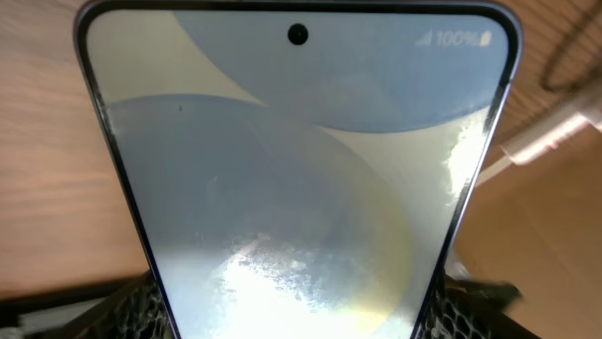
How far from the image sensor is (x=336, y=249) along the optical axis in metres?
0.076

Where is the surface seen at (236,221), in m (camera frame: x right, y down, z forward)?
(-0.015, 0.012, 0.073)

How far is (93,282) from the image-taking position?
13.42 inches

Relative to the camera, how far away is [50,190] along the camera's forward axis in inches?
8.02

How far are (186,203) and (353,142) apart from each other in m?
0.038

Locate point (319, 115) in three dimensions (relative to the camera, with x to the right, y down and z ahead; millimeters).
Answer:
(4, -10, 60)

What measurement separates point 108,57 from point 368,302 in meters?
0.080

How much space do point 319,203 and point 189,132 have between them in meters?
0.031

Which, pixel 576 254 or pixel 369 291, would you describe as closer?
pixel 369 291

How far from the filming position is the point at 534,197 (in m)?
0.785

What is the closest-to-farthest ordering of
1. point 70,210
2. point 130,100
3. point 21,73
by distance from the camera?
point 130,100 → point 21,73 → point 70,210

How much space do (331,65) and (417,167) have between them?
0.089 feet

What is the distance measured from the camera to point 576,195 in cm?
72.4

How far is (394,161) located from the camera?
65 mm

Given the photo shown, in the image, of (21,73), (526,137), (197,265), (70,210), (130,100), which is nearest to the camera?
(130,100)

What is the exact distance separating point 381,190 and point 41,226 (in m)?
0.262

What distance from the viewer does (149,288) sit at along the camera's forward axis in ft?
0.264

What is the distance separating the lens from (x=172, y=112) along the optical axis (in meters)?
0.061

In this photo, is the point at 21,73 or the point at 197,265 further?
the point at 21,73

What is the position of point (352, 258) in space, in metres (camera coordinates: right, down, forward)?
(0.012, 0.021, 0.077)

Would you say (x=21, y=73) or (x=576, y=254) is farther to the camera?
(x=576, y=254)

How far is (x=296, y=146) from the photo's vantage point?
0.210 feet

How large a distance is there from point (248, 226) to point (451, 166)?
0.045 meters
